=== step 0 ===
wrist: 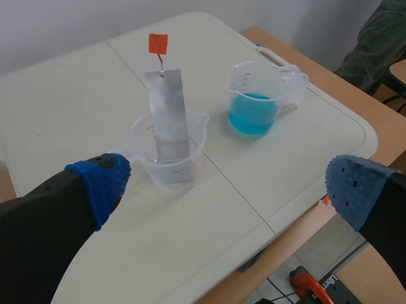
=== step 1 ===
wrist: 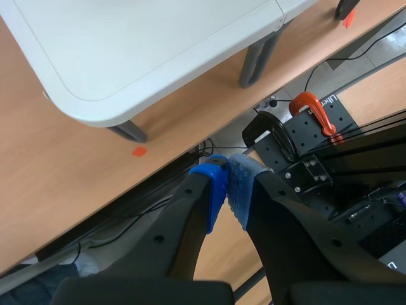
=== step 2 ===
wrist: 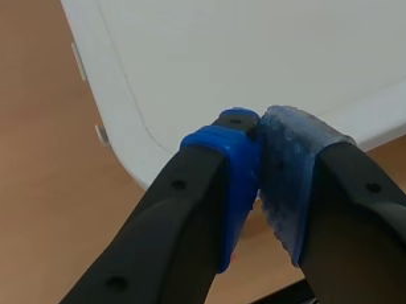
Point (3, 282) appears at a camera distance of fifty-one centimetres.
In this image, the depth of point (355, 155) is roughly ten centimetres.
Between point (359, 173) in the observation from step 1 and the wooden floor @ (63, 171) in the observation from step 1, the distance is fifty-one centimetres.
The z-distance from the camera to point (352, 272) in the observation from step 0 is forty-eight centimetres.
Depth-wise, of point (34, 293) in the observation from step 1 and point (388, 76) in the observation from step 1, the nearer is point (388, 76) in the observation from step 1.
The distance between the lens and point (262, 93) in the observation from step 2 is twenty-nine centimetres.
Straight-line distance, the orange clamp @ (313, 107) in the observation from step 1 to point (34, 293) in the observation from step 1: ninety-three centimetres.
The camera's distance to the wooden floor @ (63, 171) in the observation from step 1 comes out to forty-nine centimetres.
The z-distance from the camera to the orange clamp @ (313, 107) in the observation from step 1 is forty-six centimetres.
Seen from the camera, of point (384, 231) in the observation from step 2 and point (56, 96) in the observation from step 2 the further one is point (56, 96) in the observation from step 2.
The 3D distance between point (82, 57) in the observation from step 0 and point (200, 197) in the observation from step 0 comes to forty-one centimetres.
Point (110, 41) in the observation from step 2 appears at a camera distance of thirty-one centimetres.
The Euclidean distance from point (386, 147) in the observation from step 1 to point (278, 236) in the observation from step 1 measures twenty-four centimetres.
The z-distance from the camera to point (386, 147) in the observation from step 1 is twenty-six centimetres.
